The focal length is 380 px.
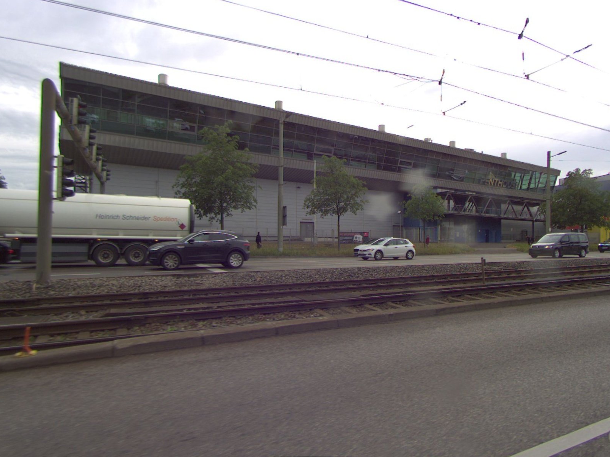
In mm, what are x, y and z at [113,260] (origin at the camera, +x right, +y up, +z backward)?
(-8899, -1453, -17647)

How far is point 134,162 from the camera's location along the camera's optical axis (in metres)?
41.3

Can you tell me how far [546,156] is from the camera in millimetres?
45352

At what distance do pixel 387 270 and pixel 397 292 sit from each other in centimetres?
443

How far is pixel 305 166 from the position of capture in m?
48.3

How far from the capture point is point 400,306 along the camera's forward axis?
8.49m

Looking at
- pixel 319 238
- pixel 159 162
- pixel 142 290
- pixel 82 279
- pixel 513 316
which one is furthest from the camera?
pixel 319 238

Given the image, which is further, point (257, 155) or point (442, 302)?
point (257, 155)

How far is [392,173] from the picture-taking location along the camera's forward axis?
184 ft

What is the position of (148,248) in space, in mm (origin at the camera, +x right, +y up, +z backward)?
(-7600, -960, -18444)

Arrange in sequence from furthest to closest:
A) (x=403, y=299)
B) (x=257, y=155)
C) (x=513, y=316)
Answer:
(x=257, y=155) > (x=403, y=299) > (x=513, y=316)

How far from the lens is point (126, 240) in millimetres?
18307

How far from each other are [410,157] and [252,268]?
156ft

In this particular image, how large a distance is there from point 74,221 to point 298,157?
32674 mm

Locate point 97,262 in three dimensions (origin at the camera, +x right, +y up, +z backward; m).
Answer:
(-10.47, -1.66, -19.10)

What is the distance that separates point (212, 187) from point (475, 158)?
173 ft

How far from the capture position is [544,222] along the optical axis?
45196mm

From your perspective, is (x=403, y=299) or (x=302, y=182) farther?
(x=302, y=182)

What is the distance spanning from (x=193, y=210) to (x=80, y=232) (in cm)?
508

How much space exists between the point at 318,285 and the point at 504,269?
9.14m

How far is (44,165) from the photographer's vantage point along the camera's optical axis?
10.2 metres

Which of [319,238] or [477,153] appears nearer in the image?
[319,238]

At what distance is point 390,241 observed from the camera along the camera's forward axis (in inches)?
983
